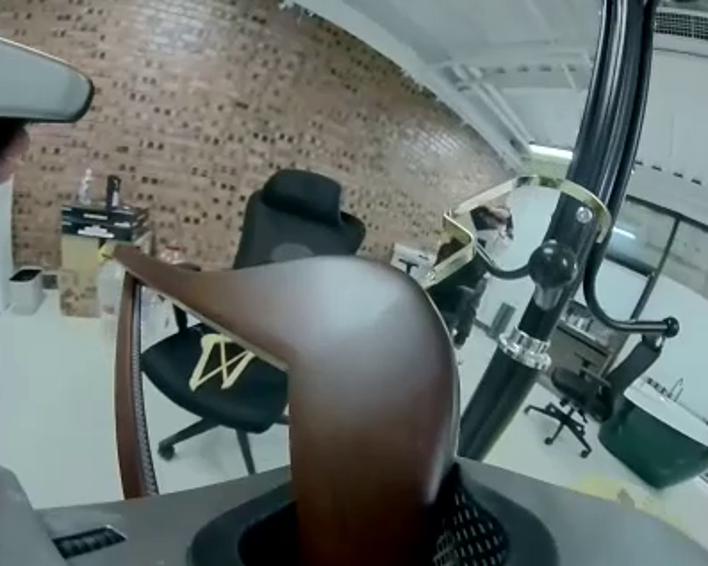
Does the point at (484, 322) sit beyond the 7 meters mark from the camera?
No

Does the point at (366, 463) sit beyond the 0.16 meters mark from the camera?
No

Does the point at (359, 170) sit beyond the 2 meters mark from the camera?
Yes

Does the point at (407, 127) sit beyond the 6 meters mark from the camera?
No

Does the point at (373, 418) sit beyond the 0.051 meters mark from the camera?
Yes

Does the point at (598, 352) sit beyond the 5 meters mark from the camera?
No

